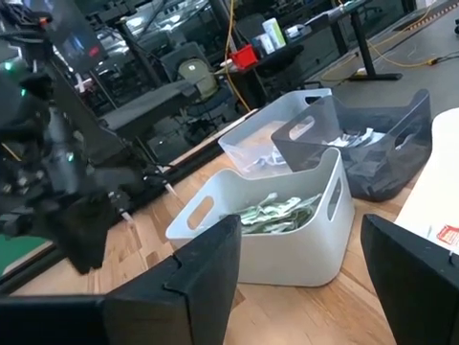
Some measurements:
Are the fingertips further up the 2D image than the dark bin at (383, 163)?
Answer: no
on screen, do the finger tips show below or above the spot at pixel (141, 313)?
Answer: above
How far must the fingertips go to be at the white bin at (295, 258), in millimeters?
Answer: 190
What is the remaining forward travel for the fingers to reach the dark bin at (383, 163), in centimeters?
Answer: 25.4
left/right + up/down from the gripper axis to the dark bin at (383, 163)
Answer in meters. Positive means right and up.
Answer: 0.117, -0.063
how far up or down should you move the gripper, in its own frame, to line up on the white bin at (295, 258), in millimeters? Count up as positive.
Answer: -120
